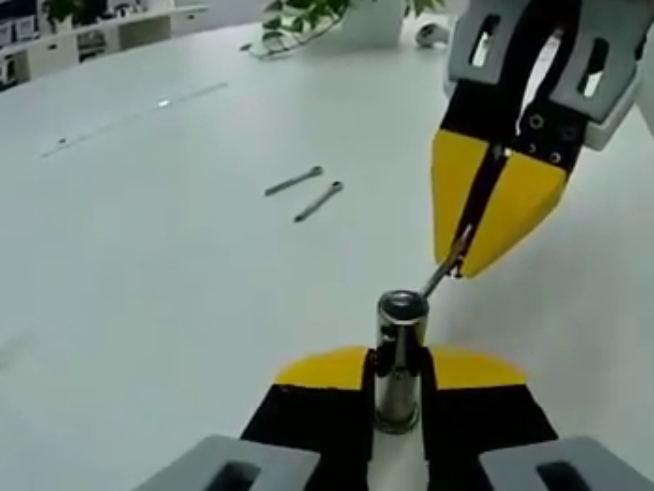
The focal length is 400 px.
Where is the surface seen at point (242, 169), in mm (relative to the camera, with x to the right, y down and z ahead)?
(-68, -58, 309)

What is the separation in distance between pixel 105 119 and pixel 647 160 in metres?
0.64

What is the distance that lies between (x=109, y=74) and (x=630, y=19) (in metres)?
0.82

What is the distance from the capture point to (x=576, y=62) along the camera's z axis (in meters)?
0.11

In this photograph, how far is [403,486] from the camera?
0.12 metres

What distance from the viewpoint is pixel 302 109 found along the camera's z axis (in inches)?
16.70

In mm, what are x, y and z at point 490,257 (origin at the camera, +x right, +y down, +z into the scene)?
(53, 5, 124)

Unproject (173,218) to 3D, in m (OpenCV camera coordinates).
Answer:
(-0.104, -0.015, 0.254)

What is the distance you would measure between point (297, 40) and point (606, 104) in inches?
28.19

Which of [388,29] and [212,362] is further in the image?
[388,29]

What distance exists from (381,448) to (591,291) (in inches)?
5.63

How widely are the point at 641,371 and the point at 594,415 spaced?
3.8 cm

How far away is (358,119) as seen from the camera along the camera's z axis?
399 millimetres

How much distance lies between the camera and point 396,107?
432 mm

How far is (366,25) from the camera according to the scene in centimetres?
72.1

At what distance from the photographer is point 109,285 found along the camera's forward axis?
20.0 cm

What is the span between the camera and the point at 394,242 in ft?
0.75

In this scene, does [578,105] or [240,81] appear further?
[240,81]

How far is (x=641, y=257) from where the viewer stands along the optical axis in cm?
19.9

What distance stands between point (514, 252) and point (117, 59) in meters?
0.96

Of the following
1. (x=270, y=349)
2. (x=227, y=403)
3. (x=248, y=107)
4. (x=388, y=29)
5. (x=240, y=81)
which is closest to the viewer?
(x=227, y=403)

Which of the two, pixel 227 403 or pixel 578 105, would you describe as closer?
pixel 578 105

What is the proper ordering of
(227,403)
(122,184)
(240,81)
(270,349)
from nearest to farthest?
(227,403), (270,349), (122,184), (240,81)
